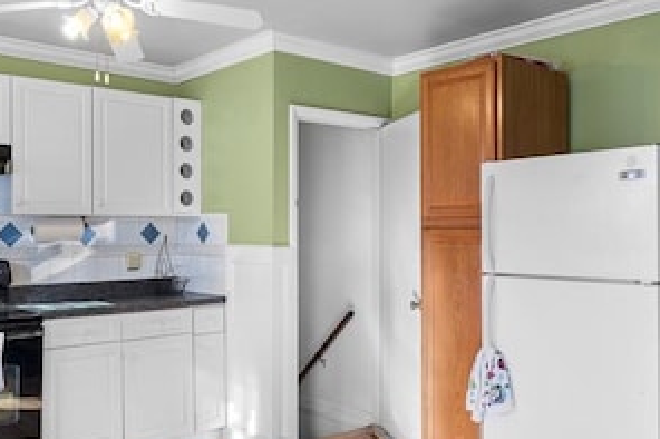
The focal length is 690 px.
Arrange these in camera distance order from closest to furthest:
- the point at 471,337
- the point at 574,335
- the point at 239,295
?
the point at 574,335, the point at 471,337, the point at 239,295

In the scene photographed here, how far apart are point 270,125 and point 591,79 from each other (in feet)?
5.53

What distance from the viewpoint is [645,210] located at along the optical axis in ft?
8.68

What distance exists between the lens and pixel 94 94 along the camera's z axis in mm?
3967

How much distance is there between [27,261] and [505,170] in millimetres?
2772

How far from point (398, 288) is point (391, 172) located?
71 cm

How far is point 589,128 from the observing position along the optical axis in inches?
144

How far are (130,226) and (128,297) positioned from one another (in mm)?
464

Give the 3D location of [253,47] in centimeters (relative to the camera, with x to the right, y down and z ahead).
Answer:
(-46, -101, 398)

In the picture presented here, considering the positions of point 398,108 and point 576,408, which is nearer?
point 576,408

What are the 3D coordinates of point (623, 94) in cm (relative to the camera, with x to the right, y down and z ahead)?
(141, -61, 348)

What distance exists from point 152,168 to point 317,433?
215 centimetres

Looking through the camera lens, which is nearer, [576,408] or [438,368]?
[576,408]

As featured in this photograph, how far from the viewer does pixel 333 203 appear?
185 inches

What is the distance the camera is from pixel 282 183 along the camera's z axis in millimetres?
3948

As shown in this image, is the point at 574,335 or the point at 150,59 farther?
the point at 150,59

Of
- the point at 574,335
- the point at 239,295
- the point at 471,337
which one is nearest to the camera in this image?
the point at 574,335

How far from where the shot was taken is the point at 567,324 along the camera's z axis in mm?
2880

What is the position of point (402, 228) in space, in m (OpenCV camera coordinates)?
(0.42, 0.05, 4.19)

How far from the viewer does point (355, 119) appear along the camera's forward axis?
4285mm

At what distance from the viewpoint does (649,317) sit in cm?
265

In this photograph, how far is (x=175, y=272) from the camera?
4.61m

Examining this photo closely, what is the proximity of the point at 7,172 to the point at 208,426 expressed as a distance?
6.19 ft
